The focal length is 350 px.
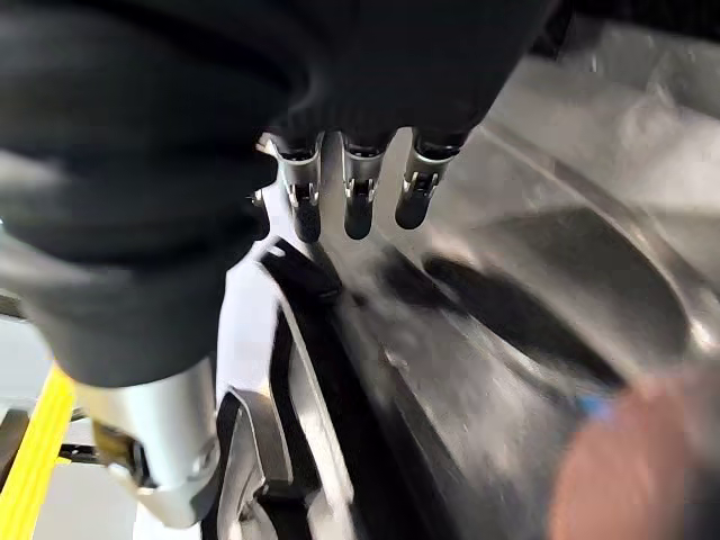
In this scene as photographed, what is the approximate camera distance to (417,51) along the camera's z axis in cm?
6.2

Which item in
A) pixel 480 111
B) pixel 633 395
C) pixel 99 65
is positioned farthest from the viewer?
pixel 633 395

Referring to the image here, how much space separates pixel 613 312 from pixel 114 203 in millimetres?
164

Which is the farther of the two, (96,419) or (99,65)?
(96,419)

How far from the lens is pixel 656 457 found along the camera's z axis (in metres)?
0.103

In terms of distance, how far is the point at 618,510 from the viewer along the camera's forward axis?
0.109 metres

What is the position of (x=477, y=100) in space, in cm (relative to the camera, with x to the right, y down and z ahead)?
(2.9, -4.1, 7.8)

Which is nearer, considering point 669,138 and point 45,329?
point 45,329

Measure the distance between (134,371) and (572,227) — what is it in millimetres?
170

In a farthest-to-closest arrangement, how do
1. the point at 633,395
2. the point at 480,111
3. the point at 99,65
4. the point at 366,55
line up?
the point at 633,395, the point at 480,111, the point at 366,55, the point at 99,65

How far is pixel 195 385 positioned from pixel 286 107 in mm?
61

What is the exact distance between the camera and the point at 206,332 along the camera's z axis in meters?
0.075

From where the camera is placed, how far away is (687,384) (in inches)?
4.16

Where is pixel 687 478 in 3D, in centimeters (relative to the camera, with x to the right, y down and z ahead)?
(9.3, 5.2, 9.4)

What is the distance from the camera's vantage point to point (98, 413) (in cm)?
7.6

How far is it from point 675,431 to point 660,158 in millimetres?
102

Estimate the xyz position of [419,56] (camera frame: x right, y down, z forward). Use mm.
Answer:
(14, -41, 64)

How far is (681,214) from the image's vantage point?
0.129 metres

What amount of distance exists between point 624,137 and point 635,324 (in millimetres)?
78

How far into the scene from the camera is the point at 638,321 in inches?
5.21

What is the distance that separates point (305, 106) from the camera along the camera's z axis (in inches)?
2.73
